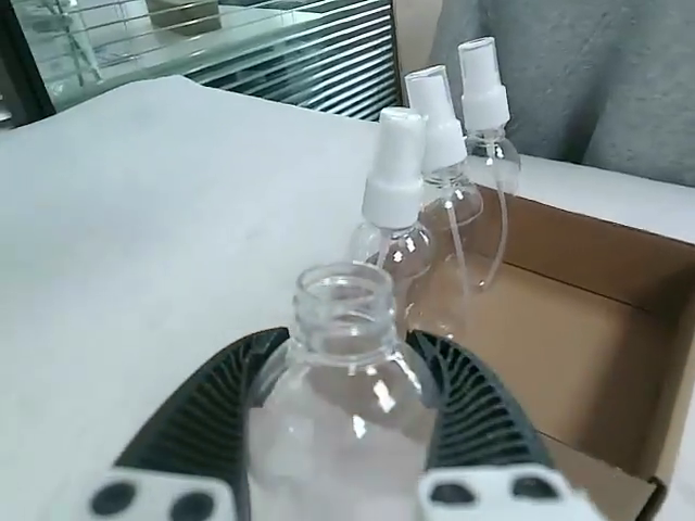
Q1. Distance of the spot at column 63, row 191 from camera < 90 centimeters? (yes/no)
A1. Yes

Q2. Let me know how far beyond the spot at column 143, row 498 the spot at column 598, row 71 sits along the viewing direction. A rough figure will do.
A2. 36 centimeters

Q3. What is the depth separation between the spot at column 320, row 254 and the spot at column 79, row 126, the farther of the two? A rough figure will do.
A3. 19 centimeters

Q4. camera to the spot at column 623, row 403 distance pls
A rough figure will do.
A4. 24 centimeters

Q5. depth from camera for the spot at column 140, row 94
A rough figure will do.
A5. 60 centimeters

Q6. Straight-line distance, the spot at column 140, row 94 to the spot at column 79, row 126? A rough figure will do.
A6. 10 centimeters

